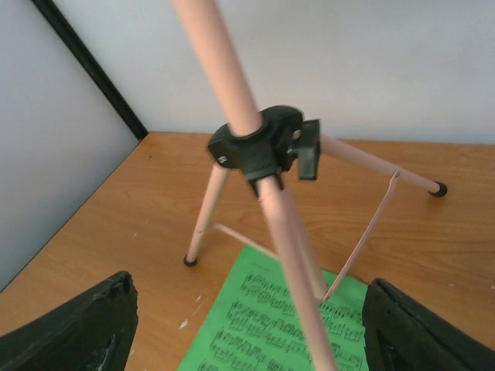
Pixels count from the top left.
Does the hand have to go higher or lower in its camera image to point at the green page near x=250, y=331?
Down

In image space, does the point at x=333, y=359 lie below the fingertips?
Yes

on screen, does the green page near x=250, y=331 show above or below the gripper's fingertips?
Below

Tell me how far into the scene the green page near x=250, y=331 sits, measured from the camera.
14.3 inches

